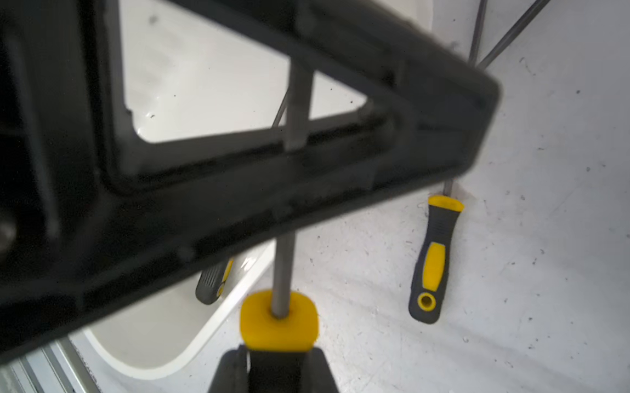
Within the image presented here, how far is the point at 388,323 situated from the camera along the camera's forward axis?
220 mm

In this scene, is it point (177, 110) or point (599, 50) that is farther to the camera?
point (177, 110)

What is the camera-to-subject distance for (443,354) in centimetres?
21.2

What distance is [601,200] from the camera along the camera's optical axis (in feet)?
0.626

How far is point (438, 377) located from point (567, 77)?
0.158 metres

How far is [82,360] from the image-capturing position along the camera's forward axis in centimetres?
29.5

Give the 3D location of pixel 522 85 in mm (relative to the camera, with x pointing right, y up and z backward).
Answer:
(106, 55, -200)

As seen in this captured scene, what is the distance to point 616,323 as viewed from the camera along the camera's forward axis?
0.190 metres

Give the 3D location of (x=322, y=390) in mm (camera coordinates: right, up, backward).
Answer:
(1, -37, -82)

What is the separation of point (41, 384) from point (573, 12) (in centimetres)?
44.8

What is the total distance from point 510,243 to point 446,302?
0.142 feet

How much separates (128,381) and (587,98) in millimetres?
336

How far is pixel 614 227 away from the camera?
0.189 m

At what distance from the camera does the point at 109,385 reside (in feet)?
0.932

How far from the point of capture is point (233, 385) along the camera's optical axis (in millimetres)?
80

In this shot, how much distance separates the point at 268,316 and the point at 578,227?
172 mm

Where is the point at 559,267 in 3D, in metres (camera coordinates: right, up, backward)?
(0.116, -0.031, -0.196)

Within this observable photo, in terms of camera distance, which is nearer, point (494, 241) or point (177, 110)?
point (494, 241)

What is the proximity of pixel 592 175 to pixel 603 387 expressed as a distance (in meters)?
0.091

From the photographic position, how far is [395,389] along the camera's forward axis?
220 millimetres
